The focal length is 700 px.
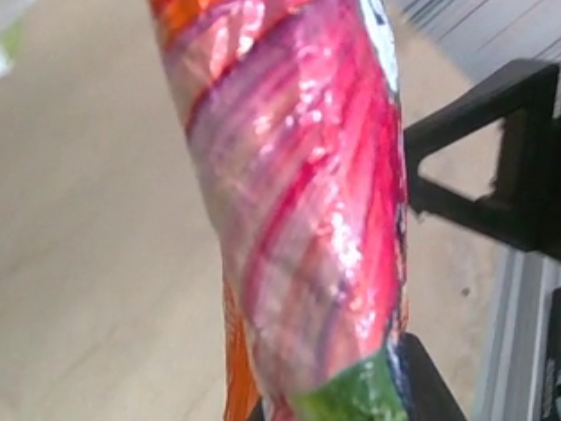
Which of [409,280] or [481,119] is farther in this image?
[409,280]

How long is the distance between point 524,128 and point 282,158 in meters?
0.189

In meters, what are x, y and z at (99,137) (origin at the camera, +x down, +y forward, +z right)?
(-0.035, 0.336, -0.085)

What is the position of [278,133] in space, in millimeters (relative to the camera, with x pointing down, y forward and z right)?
(-6, 53, 0)

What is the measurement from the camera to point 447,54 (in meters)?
0.657

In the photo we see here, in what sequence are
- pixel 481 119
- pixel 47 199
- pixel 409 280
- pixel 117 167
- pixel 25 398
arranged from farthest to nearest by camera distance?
pixel 409 280, pixel 117 167, pixel 47 199, pixel 25 398, pixel 481 119

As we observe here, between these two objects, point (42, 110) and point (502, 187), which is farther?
point (42, 110)

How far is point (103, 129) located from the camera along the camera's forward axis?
33.9 cm

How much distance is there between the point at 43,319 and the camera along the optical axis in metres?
0.284

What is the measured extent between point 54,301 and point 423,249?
0.239 metres

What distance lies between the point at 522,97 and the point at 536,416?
28.4 centimetres

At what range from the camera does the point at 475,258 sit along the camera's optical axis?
0.474 meters

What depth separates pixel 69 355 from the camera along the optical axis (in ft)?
0.929

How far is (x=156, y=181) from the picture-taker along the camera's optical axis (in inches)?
13.56

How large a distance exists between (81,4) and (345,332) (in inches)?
13.83

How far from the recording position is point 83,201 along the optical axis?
12.44 inches

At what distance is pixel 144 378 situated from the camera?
0.297m

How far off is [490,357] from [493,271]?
0.069 m

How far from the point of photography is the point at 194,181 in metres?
0.358

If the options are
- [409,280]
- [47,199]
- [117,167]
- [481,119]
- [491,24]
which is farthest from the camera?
[491,24]

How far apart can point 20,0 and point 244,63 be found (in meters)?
0.255

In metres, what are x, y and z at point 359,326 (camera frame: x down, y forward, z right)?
(0.009, 0.054, 0.006)

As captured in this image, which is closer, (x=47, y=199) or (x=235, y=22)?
(x=235, y=22)
